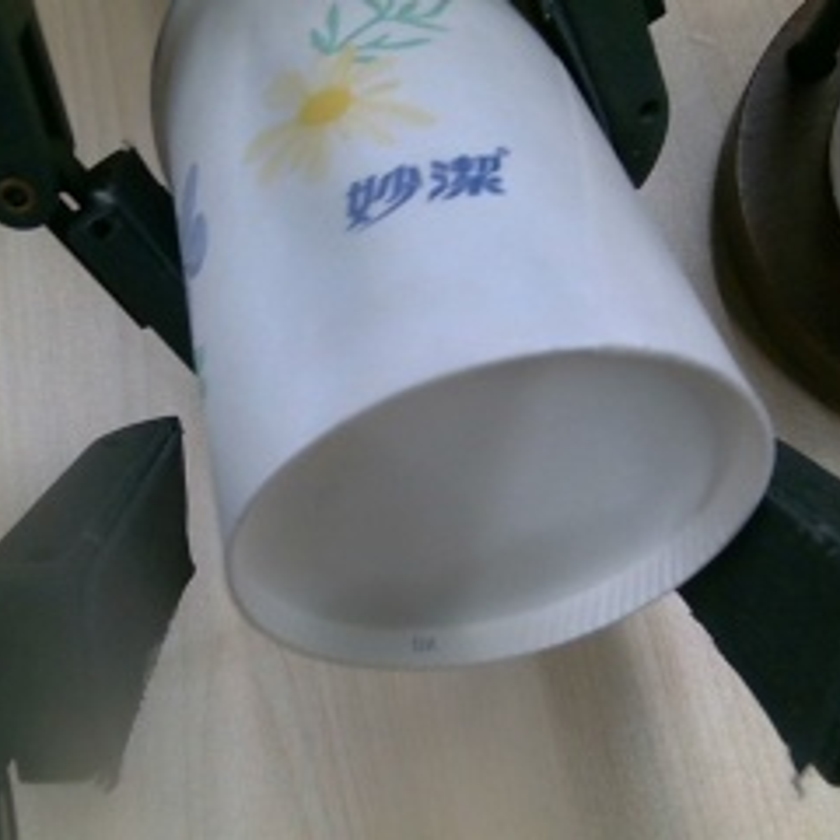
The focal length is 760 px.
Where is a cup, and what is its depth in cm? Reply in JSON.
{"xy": [442, 348], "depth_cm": 5.0}
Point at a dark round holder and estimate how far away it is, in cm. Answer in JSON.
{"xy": [810, 334], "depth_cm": 13.0}
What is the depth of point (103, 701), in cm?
8.0
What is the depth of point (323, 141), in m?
0.074
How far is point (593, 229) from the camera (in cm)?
5.7
